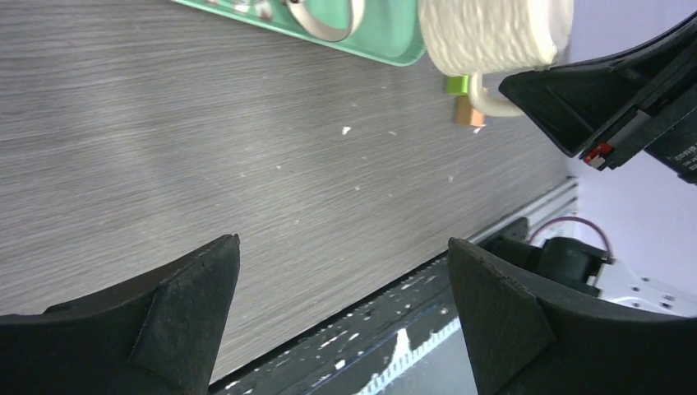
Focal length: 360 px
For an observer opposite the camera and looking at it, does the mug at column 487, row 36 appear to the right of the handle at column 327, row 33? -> no
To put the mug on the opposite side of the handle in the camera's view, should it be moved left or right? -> left
